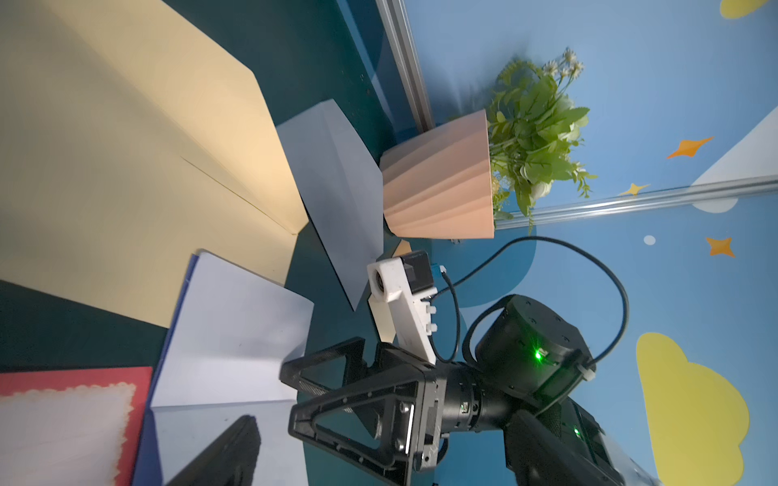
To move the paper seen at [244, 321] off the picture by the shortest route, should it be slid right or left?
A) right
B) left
B

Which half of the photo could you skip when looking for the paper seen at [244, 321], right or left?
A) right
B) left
A

